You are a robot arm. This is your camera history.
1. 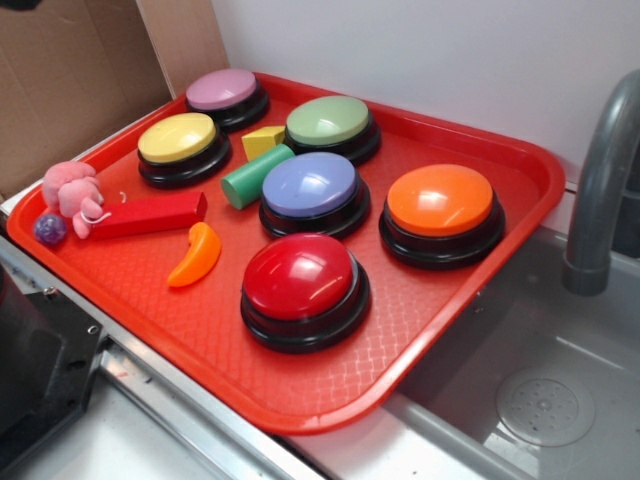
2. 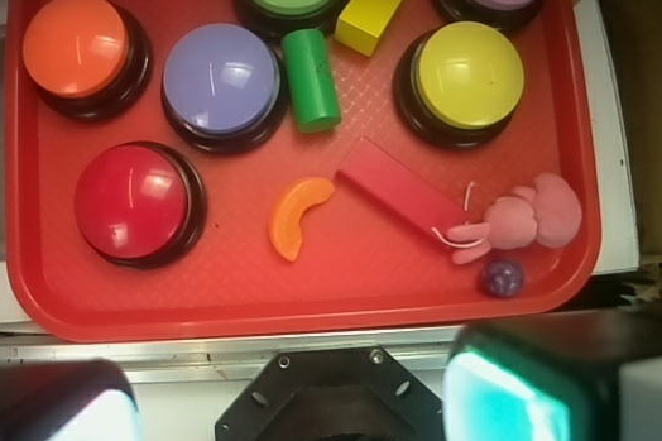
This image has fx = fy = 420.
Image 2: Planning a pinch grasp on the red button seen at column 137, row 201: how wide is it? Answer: approximately 3.2 in
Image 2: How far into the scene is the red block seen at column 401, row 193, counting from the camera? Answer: approximately 11.0 in
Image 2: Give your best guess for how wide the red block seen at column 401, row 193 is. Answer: approximately 1.2 in
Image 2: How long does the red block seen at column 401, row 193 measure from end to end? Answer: approximately 3.3 in
